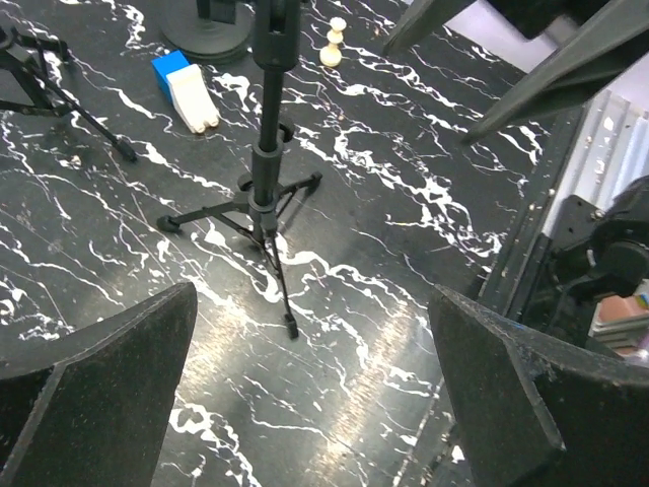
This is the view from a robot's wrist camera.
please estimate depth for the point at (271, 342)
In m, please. 0.357 m
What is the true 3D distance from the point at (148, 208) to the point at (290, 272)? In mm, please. 150 mm
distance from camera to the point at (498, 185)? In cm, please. 45.8 cm
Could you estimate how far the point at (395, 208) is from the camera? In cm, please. 42.5 cm
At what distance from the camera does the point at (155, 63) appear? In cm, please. 40.2 cm
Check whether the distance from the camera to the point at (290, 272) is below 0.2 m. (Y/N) N
